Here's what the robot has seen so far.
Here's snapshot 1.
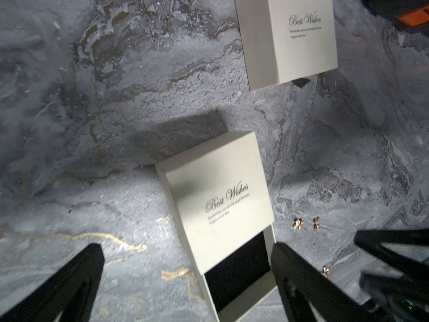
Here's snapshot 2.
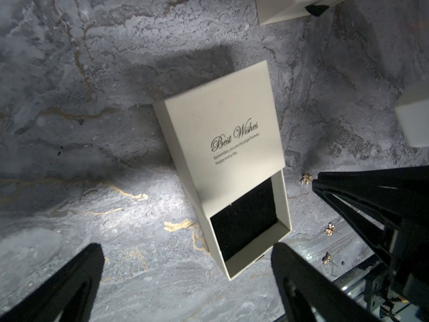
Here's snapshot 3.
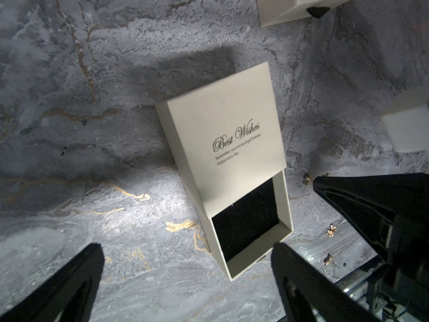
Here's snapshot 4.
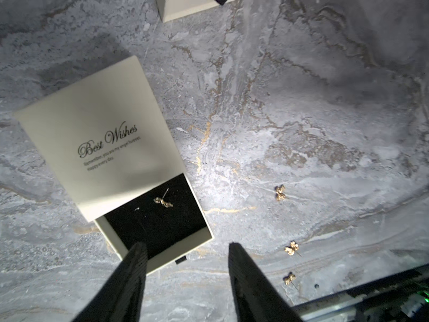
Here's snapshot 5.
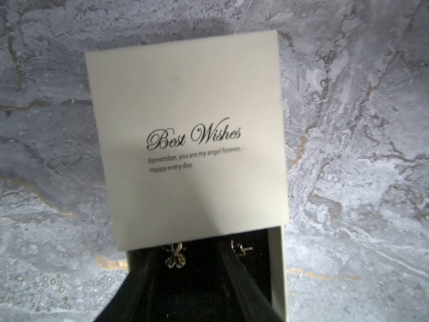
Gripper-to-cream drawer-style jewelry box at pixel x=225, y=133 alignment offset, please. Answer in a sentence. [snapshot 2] The offset is 2.4 centimeters to the right and 4.5 centimeters up.
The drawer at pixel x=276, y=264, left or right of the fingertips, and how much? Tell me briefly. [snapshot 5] About 5.4 centimeters to the right.
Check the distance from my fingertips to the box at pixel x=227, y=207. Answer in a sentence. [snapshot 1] Distance is 5.3 centimeters.
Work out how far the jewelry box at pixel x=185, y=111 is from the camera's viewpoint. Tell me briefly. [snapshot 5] Roughly 7.5 centimeters from the viewpoint.
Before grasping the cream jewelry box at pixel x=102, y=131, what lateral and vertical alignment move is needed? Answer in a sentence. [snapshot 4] Correction is 5.6 centimeters to the left and 4.7 centimeters up.
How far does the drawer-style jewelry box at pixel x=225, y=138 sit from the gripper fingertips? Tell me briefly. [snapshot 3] approx 6.8 centimeters
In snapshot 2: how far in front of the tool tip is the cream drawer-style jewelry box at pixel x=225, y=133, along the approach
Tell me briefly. 4.9 centimeters forward.
